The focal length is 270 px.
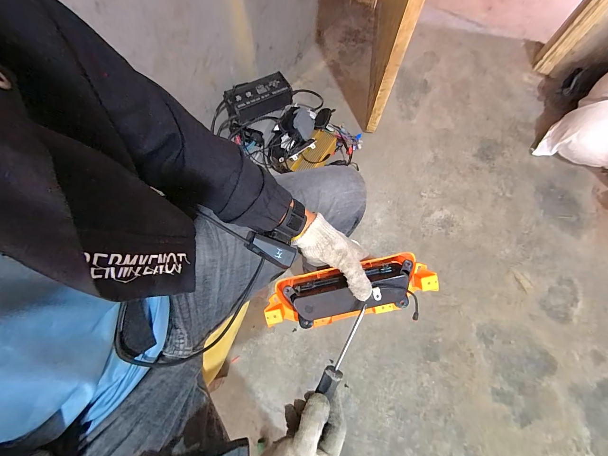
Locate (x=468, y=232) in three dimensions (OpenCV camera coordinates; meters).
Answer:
(0.602, 0.015, 0.979)

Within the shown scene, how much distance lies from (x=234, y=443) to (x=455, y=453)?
72.3 centimetres

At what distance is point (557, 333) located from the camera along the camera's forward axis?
0.843 metres

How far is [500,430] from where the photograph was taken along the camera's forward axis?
0.736 metres

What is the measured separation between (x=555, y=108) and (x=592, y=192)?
0.417 m

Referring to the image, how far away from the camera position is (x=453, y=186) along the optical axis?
1062 mm

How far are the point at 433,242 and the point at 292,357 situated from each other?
2.025 ft

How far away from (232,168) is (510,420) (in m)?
0.988

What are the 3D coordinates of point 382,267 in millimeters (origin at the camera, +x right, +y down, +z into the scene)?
(126, 64, 434)

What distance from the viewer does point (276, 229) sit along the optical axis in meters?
0.402

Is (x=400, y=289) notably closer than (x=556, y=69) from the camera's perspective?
Yes

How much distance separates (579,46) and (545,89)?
19.0 cm

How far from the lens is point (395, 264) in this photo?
0.429 metres

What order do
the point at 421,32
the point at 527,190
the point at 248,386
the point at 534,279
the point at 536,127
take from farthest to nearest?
the point at 421,32 → the point at 536,127 → the point at 527,190 → the point at 534,279 → the point at 248,386

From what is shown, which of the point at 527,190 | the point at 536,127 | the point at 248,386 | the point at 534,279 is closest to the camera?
the point at 248,386

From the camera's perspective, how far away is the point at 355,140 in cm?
111.6

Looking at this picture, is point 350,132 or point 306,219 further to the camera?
point 350,132

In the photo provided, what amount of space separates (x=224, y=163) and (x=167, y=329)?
228mm

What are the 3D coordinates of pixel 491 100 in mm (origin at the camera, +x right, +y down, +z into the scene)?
(917, -626, 1313)

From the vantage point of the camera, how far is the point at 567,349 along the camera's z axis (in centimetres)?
82.8

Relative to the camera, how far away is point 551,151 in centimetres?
110.6

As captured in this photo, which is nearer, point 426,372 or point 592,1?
point 426,372

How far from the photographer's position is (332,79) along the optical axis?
1.310 metres
